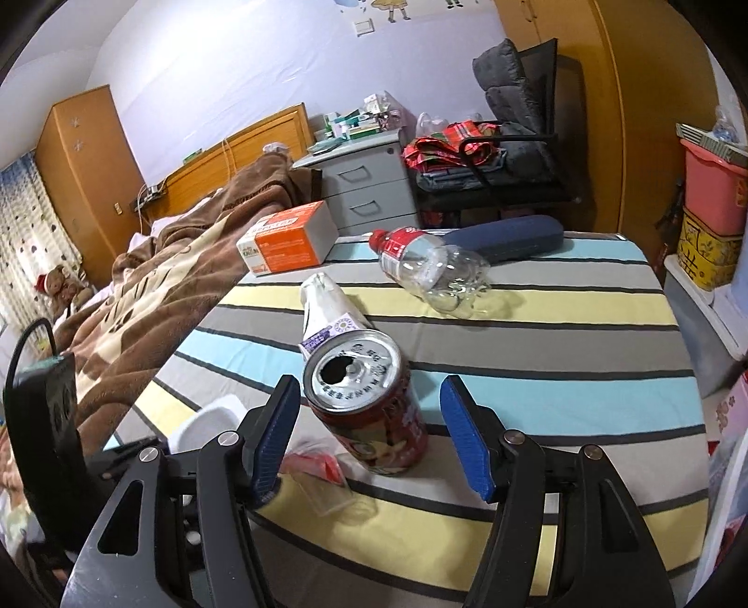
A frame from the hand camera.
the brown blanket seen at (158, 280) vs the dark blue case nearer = The dark blue case
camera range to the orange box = 37.4 cm
